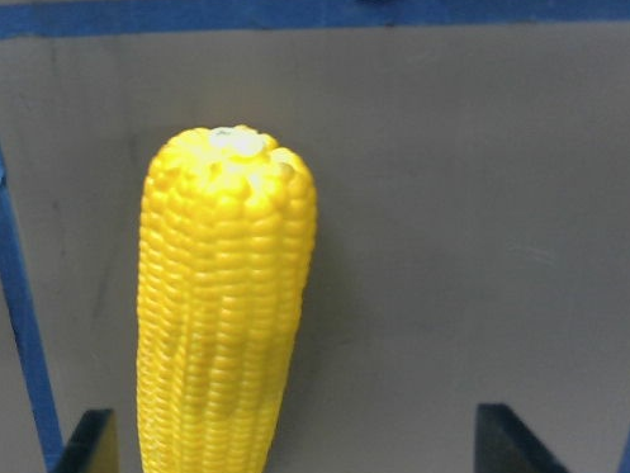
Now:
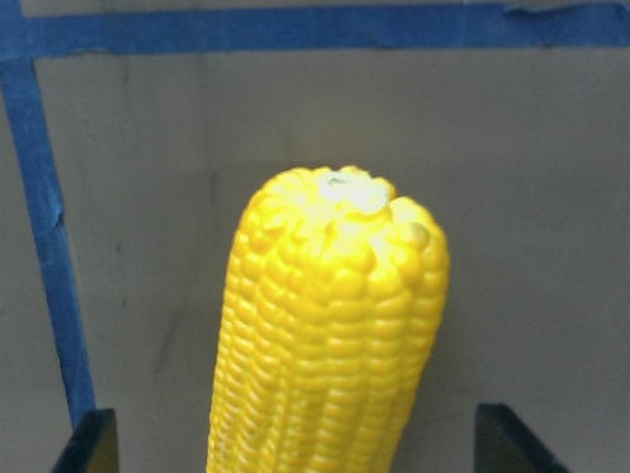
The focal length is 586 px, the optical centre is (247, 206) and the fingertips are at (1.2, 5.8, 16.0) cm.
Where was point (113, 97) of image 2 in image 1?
[44, 73]
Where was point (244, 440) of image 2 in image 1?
[161, 351]
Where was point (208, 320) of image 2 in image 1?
[133, 264]
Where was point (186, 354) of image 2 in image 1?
[118, 296]
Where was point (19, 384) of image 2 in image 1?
out of view
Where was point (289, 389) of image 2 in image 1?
[191, 299]
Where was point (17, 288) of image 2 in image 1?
out of view
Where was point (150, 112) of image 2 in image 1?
[75, 85]
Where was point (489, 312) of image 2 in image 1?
[367, 247]
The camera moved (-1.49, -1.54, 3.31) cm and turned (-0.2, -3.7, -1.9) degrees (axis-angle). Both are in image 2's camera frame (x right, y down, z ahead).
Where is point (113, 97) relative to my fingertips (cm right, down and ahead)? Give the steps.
Match in image 1: (44, 73)
Lens distortion: small
With the camera's turn undone = (44, 73) rotated by (0.2, 3.7, 1.9) degrees = (90, 68)
Disparity in y = 68 - 97 = -29 px
Pixels from centre = 68 - 206 = -138 px
Depth = (focal length · move down - pixels from centre · move ahead) / disparity = (586 · (-1.54) - (-138) · 3.31) / (-29) = (-902.44 - (-456.78)) / (-29) = -445.66 / (-29) = 15.4 cm
Right of the camera = (x - centre x) · depth / focal length = (113 - 247) · 15.4 / 586 = -3.5 cm
Down from the camera = (y - centre y) · depth / focal length = (97 - 206) · 15.4 / 586 = -2.9 cm
Offset = (right, down, depth) - fingertips = (-3.5, -2.9, 15.4) - (1.2, 5.8, 16.0) = (-4.7, -8.7, -0.6) cm
Between the fingers? no
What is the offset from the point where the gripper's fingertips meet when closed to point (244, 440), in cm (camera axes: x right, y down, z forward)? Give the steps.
Match in image 1: (161, 351)
Lens distortion: small
With the camera's turn undone = (161, 351) rotated by (0.2, 3.7, 1.9) degrees = (195, 345)
Disparity in y = 345 - 440 = -95 px
Pixels from centre = 345 - 206 = 139 px
Depth = (focal length · move down - pixels from centre · move ahead) / disparity = (586 · (-1.54) - 139 · 3.31) / (-95) = (-902.44 - 460.09) / (-95) = -1362.53 / (-95) = 14.3 cm
Right of the camera = (x - centre x) · depth / focal length = (244 - 247) · 14.3 / 586 = -0.1 cm
Down from the camera = (y - centre y) · depth / focal length = (440 - 206) · 14.3 / 586 = 5.7 cm
Offset = (right, down, depth) - fingertips = (-0.1, 5.7, 14.3) - (1.2, 5.8, 16.0) = (-1.3, -0.1, -1.7) cm
Between the fingers? yes
